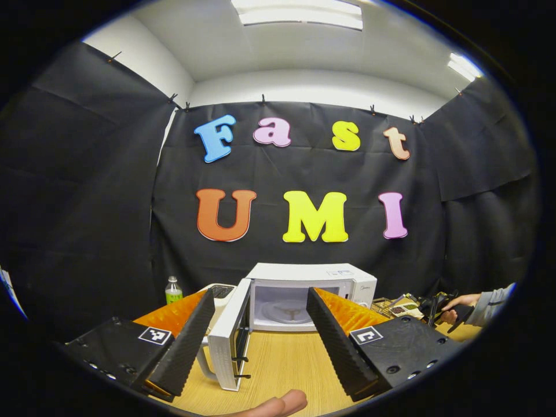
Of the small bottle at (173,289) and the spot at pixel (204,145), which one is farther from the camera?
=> spot at pixel (204,145)
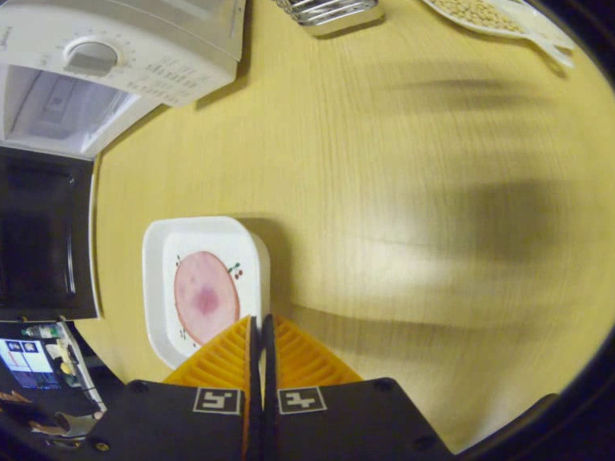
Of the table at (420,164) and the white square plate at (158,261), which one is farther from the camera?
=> white square plate
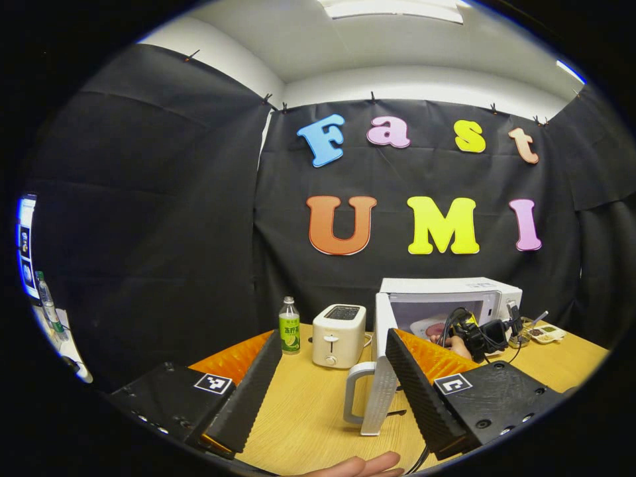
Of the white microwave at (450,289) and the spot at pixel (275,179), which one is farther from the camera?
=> spot at pixel (275,179)
